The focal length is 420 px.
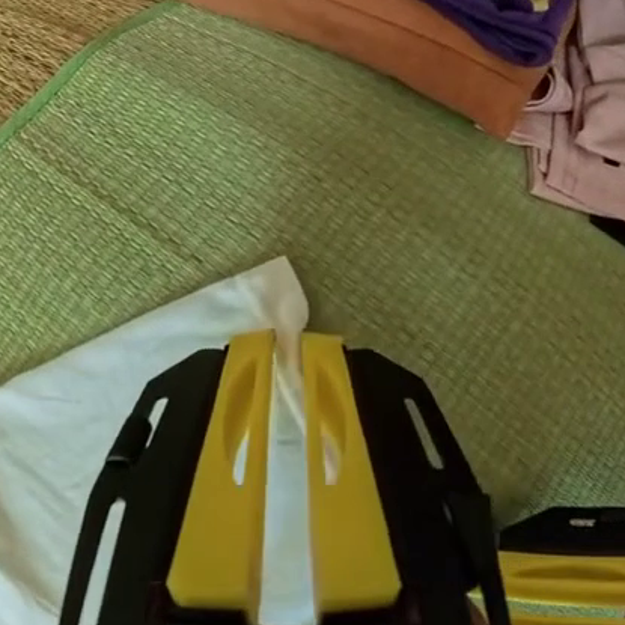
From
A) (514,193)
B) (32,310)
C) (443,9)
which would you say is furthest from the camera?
(514,193)

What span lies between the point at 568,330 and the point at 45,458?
1.129 feet

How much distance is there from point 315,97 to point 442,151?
94 mm

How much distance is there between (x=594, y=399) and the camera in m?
0.253

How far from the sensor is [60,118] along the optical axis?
0.848 feet

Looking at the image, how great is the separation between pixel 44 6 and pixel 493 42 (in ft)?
1.217

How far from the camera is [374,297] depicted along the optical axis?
253 millimetres

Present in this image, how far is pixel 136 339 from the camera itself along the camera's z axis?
0.230 meters

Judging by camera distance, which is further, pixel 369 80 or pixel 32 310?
pixel 369 80

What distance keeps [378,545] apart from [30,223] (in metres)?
0.284

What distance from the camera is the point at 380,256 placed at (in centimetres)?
25.8

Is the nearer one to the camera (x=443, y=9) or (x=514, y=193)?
(x=443, y=9)

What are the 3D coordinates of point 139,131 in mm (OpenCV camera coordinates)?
(-115, -124, 260)

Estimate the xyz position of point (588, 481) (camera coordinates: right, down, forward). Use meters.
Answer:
(0.191, 0.110, 0.242)

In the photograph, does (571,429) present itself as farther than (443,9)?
Yes

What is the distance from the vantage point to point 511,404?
0.814 ft

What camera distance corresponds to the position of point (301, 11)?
24.2 centimetres

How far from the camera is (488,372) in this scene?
251 mm

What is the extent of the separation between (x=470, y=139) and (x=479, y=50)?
0.252 feet

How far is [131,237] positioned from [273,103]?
0.130 metres

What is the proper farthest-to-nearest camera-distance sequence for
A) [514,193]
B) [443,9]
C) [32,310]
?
[514,193] > [32,310] > [443,9]

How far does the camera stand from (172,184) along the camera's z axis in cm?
25.5

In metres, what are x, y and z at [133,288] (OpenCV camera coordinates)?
(-0.107, -0.016, 0.241)
